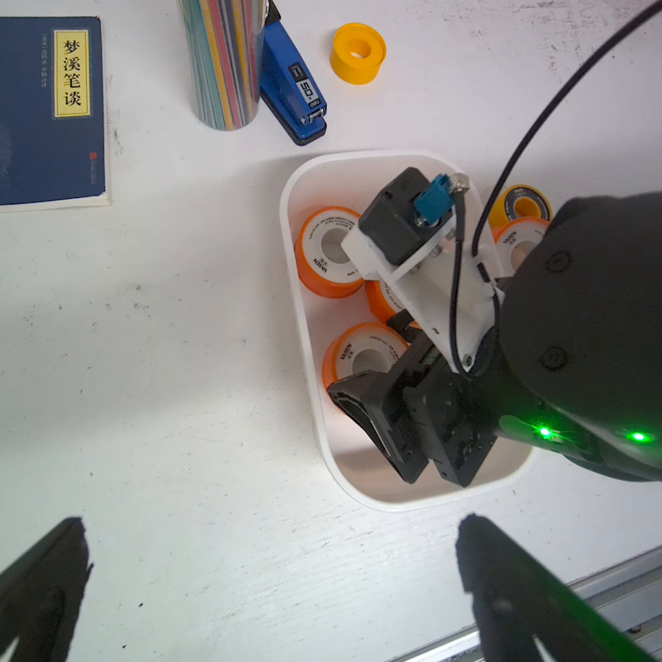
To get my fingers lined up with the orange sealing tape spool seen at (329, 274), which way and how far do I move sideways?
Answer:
Right: 1.4 inches.
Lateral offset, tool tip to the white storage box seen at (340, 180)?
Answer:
Right: 1.8 inches.
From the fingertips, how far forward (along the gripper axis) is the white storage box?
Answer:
Approx. 10.3 inches.
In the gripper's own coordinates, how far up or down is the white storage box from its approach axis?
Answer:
Up: 2.0 inches.
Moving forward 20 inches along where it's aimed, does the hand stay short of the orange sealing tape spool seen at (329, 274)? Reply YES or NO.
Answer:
NO.
